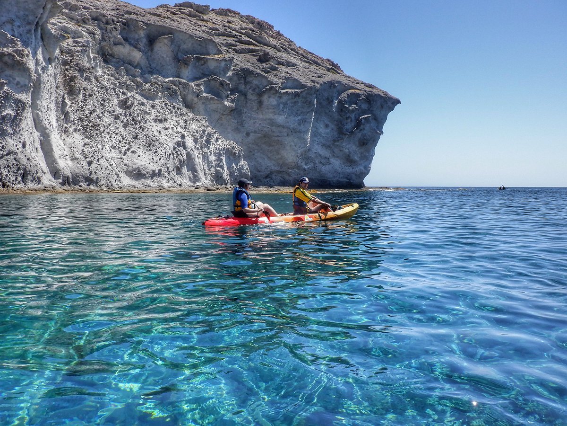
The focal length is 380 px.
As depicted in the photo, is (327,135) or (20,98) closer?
(20,98)

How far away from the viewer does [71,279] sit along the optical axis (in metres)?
5.63

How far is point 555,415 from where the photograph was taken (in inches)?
104

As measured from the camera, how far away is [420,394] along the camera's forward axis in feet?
9.43

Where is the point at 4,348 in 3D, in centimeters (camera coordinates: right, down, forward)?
(-248, 120, 342)

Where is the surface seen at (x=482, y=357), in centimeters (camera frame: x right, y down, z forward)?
(178, 129, 344)

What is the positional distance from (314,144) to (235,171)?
456 inches

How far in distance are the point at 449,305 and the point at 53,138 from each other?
2973 centimetres

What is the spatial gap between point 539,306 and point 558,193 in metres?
64.4

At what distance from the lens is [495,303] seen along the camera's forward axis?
4.91 meters

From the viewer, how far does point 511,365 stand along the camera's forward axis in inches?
130

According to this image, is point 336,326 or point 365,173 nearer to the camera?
point 336,326

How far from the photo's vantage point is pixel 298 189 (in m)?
13.3

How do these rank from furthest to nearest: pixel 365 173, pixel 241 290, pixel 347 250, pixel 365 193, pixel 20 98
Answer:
pixel 365 173 > pixel 365 193 > pixel 20 98 > pixel 347 250 > pixel 241 290

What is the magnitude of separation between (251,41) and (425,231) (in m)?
42.1

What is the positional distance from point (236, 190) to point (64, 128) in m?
24.2

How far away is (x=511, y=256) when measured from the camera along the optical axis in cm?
800

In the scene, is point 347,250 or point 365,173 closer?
point 347,250

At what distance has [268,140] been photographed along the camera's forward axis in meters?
44.9

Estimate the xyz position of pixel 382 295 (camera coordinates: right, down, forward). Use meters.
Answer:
(1.34, 1.10, 5.16)

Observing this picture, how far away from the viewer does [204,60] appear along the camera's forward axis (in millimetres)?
39344

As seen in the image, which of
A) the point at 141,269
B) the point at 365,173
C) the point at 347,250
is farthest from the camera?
the point at 365,173

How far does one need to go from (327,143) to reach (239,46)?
51.0 ft
